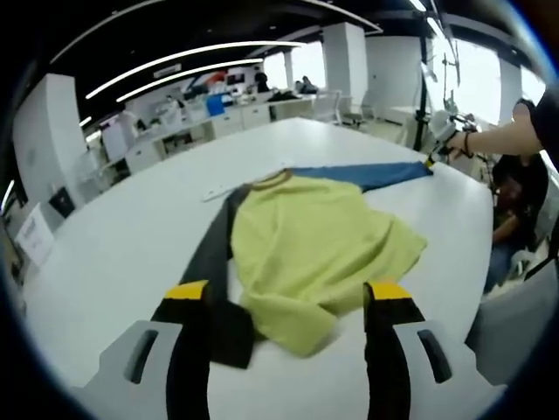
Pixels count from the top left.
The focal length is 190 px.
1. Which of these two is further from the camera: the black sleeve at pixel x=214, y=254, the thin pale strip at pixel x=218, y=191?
The thin pale strip.
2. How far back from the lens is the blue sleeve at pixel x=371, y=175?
Approximately 447mm.
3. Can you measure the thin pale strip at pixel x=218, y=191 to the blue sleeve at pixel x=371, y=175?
Approximately 400mm.
